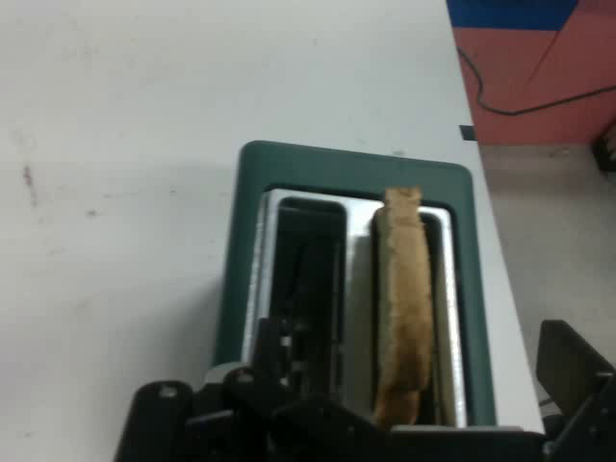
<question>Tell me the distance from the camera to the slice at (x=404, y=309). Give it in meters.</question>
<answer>0.214 m</answer>
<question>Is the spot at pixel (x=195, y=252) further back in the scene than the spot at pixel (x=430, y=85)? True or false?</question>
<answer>false</answer>
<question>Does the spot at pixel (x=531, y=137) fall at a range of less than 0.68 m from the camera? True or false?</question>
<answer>false</answer>
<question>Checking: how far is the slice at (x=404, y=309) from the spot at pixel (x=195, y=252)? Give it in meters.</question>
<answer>0.269 m</answer>
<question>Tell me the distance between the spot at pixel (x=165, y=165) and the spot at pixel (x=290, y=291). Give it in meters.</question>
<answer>0.190 m</answer>
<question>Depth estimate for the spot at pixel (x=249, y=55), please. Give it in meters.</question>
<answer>0.564 m</answer>
